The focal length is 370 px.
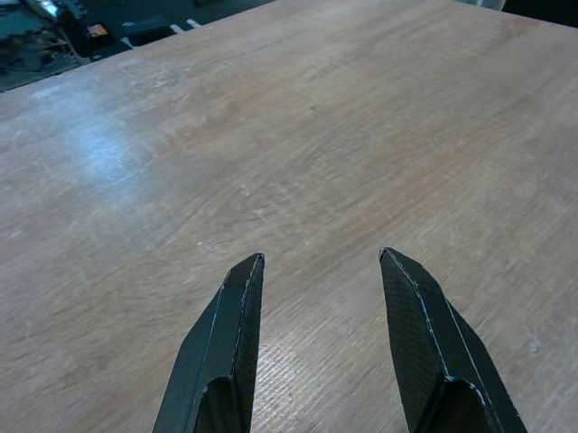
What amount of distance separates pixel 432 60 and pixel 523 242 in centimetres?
24.0

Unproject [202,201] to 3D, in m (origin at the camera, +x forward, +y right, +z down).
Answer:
(0.253, -0.062, -0.009)

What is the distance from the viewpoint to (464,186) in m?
0.247

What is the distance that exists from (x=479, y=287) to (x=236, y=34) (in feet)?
1.342

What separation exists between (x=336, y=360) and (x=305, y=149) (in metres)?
0.165

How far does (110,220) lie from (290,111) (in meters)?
0.173

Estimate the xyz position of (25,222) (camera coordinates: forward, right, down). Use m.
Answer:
(0.253, -0.185, 0.005)

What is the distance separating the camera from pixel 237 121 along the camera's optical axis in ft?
1.051

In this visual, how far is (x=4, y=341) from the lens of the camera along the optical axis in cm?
19.2

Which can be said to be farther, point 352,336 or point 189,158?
point 189,158

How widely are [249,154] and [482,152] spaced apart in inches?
6.88

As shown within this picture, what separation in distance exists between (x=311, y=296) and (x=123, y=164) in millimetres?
191

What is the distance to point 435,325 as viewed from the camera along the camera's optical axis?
74mm

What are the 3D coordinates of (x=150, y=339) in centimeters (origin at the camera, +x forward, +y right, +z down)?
(18.5, -7.2, 6.4)

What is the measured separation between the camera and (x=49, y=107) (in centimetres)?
36.3

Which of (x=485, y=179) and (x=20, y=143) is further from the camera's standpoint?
(x=20, y=143)

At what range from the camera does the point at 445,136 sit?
0.938ft

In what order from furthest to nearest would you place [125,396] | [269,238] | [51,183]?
[51,183]
[269,238]
[125,396]

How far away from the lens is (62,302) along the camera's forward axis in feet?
0.672

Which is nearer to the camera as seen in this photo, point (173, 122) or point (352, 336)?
point (352, 336)

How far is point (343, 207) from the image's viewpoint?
240 millimetres

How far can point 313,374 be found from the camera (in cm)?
16.8

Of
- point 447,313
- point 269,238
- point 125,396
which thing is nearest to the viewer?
point 447,313
